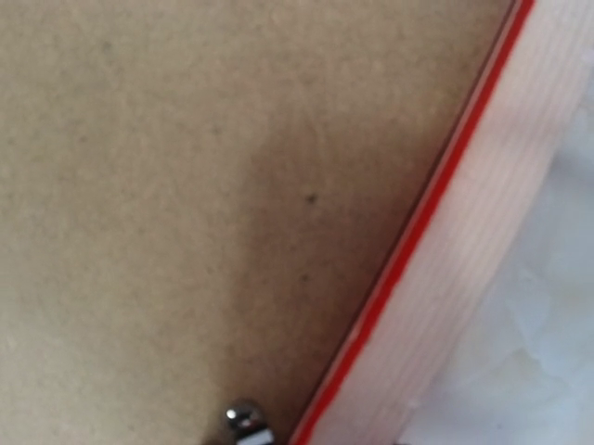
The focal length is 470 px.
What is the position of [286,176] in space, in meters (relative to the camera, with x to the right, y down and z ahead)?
(-0.001, -0.009, 0.093)

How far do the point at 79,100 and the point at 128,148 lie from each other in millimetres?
14

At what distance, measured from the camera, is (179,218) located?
96 millimetres

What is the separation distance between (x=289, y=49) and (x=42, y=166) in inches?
2.23

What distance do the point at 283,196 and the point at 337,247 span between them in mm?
15

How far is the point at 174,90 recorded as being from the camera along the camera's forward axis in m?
0.091

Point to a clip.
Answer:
[244,421]

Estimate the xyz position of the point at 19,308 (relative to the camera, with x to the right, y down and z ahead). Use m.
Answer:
(-0.062, 0.019, 0.098)

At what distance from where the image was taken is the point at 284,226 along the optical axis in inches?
3.75

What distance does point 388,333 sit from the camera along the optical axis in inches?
3.62

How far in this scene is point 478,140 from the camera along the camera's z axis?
0.287ft

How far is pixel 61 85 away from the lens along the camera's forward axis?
89mm

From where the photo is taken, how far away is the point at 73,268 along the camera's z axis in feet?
0.318

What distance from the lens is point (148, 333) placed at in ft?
0.326
